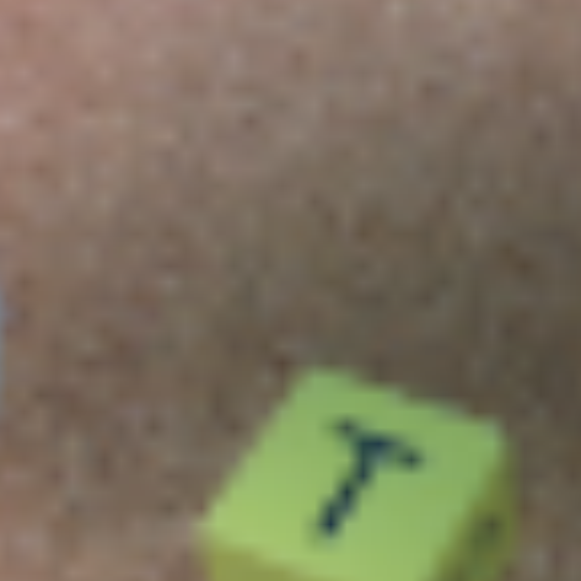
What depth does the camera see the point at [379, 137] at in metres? 0.344 m
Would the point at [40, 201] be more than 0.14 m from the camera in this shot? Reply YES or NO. YES
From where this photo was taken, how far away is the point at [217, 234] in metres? 0.330 m
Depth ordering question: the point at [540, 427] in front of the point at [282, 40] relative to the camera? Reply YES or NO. YES
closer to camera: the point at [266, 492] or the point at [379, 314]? The point at [266, 492]
